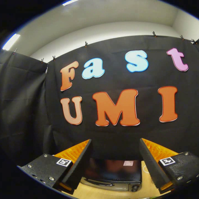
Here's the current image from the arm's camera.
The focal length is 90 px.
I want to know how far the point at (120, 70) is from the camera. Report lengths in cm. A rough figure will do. about 64 centimetres
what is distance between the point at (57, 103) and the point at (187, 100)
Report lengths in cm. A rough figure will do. about 119 centimetres
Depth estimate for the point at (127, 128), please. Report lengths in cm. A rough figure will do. about 59 centimetres
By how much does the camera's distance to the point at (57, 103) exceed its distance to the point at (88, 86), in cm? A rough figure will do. about 18 centimetres
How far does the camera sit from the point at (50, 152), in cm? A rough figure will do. about 81 centimetres
